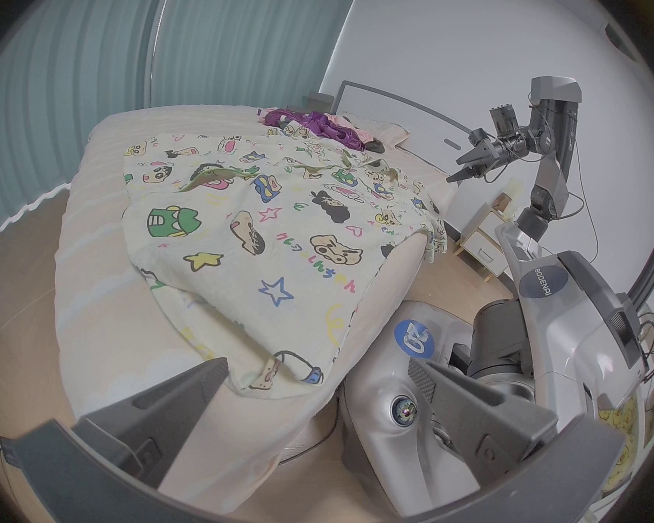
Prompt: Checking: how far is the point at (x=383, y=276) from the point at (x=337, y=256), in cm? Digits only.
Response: 5

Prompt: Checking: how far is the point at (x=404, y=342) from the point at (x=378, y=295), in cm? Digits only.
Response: 24

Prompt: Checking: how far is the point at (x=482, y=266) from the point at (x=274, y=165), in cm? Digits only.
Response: 178

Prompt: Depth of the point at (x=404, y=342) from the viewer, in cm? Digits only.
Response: 35

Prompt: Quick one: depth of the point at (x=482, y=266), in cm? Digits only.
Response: 136

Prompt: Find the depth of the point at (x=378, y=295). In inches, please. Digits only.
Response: 7

